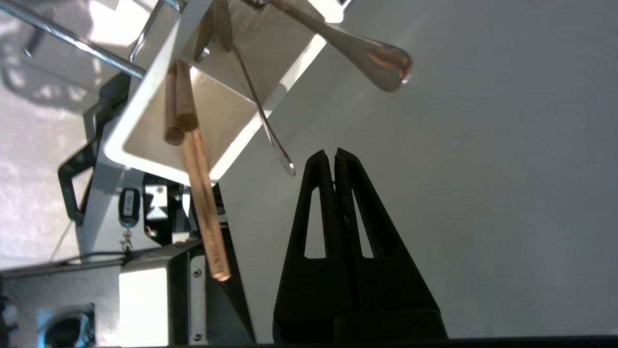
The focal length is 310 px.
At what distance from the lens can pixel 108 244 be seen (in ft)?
2.126

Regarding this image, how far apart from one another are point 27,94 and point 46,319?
0.589 metres

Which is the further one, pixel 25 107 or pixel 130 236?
pixel 25 107

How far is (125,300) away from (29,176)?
639mm

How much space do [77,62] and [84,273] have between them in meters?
0.557

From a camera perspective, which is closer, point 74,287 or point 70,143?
point 74,287

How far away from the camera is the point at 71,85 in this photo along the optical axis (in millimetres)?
715

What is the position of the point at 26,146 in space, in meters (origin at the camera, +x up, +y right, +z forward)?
(0.075, -0.675, 0.746)

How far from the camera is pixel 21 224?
2.768 feet

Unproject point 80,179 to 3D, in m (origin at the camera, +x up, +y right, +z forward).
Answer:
(-0.003, -0.444, 0.609)

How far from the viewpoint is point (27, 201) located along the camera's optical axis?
2.673ft

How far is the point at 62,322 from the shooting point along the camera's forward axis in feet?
1.180

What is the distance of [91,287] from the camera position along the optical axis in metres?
0.371

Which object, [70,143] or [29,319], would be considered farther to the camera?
[70,143]

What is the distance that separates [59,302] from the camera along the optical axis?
0.359 meters

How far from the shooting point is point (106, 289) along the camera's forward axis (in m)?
0.377

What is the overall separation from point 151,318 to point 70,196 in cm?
36.8

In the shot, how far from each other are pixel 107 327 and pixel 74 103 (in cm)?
59.0

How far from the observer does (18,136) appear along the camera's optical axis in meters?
0.730

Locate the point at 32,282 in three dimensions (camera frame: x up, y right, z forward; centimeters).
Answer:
(-11.8, -30.9, 34.9)

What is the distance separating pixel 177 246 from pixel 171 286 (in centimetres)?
5.5
